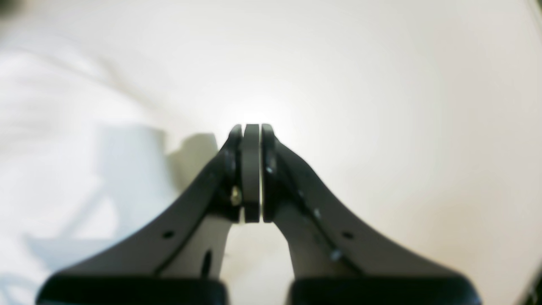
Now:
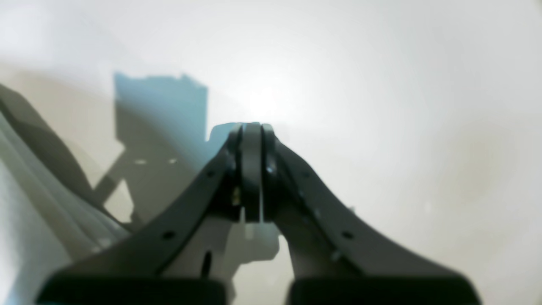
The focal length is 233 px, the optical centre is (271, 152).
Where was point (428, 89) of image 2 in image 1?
[343, 117]
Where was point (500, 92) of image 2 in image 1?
[385, 122]
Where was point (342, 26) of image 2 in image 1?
[296, 83]
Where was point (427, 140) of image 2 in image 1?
[345, 146]
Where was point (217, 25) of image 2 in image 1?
[232, 78]
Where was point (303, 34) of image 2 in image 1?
[275, 85]
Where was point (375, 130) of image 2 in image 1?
[315, 138]
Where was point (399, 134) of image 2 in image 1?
[329, 141]
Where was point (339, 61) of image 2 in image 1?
[294, 99]
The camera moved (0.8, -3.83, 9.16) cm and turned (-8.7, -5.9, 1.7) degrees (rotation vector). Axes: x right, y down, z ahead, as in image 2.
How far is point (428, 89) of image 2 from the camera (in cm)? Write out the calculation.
In image 1: (343, 117)
Lens distortion: small
Without the rotation = (343, 117) rotated by (8.7, 5.9, -1.7) degrees = (372, 75)
Disparity in x = 372 - 428 = -56 px
Pixels from centre = 372 - 271 = 101 px
Depth = (focal length × move right - pixels from centre × move ahead) / disparity = (233 × 0.8 - 101 × 9.16) / (-56) = (186.4 - 925.16) / (-56) = -738.76 / (-56) = 13.2 cm
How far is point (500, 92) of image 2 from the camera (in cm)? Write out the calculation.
In image 1: (385, 122)
Lens distortion: small
Without the rotation = (385, 122) rotated by (8.7, 5.9, -1.7) degrees = (420, 78)
Disparity in x = 420 - 500 = -80 px
Pixels from centre = 420 - 271 = 149 px
Depth = (focal length × move right - pixels from centre × move ahead) / disparity = (233 × 0.8 - 149 × 9.16) / (-80) = (186.4 - 1364.84) / (-80) = -1178.44 / (-80) = 14.7 cm
